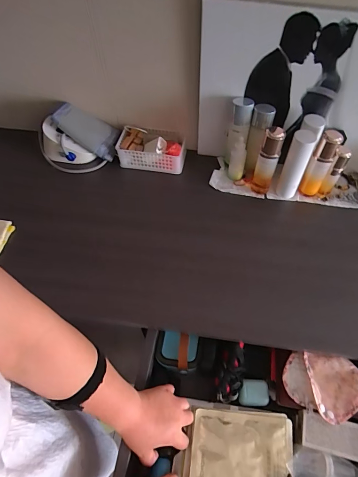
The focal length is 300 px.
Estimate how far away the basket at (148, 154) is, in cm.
75.2
